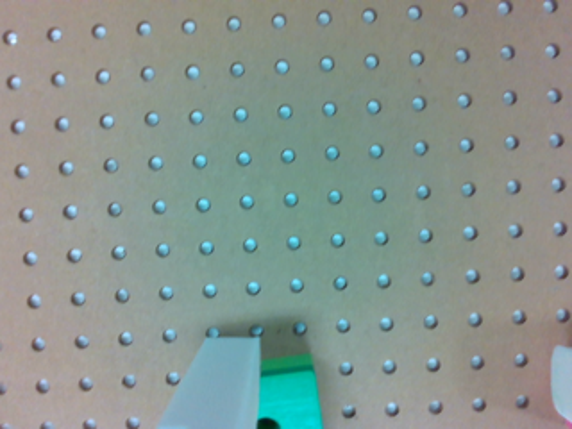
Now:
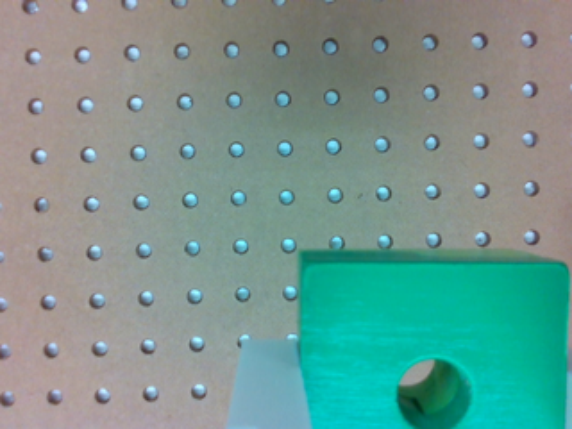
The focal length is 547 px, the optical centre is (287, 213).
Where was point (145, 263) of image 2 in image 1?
[90, 395]
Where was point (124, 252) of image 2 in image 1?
[71, 386]
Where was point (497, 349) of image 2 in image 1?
out of view
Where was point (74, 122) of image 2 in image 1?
[24, 275]
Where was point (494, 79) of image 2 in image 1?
[393, 228]
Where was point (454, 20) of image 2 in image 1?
[356, 177]
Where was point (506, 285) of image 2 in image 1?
out of view
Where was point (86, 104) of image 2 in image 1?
[34, 259]
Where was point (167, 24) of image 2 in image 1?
[103, 187]
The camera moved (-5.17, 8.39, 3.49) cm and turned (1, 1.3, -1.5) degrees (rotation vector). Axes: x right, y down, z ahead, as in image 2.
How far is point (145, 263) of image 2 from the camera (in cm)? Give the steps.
In image 1: (90, 395)
Lens distortion: small
Corrected for the turn = (90, 395) rotated by (-1, -1.3, 1.5) degrees = (70, 402)
Parallax in y = 402 − 263 = 139 px
Pixels from centre = 402 − 213 = 189 px
Depth = (focal length × move down − pixels from centre × move ahead) / parallax = (547 × 8.39 − 189 × 3.49) / 139 = (4589.33 − 659.61) / 139 = 3929.72 / 139 = 28.3 cm
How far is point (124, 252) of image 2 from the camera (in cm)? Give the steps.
In image 1: (71, 386)
Lens distortion: small
Corrected for the turn = (71, 386) rotated by (-1, -1.3, 1.5) degrees = (51, 392)
Parallax in y = 392 − 252 = 140 px
Pixels from centre = 392 − 213 = 179 px
Depth = (focal length × move down − pixels from centre × move ahead) / parallax = (547 × 8.39 − 179 × 3.49) / 140 = (4589.33 − 624.71) / 140 = 3964.62 / 140 = 28.3 cm
